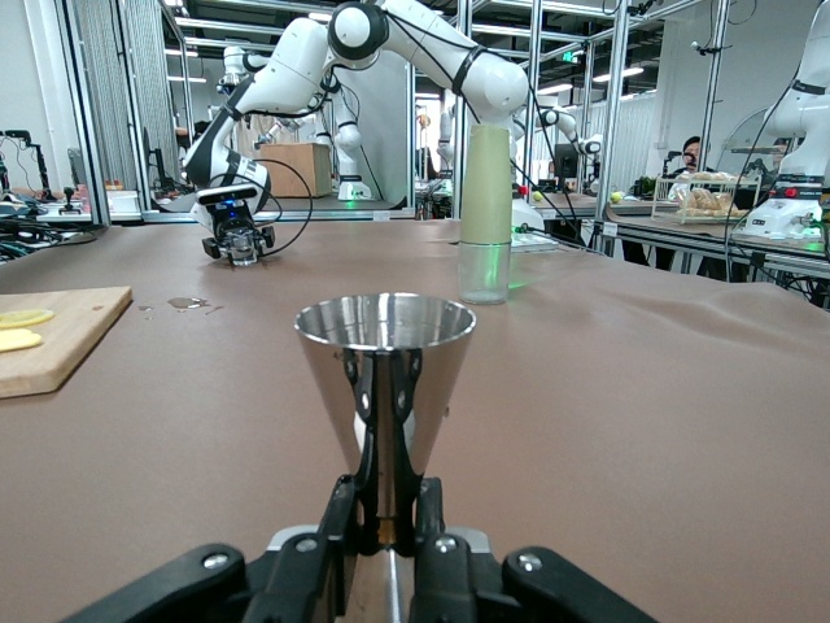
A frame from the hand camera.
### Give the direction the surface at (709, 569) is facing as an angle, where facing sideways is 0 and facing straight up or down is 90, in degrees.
90 degrees

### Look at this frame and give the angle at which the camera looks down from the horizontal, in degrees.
15 degrees

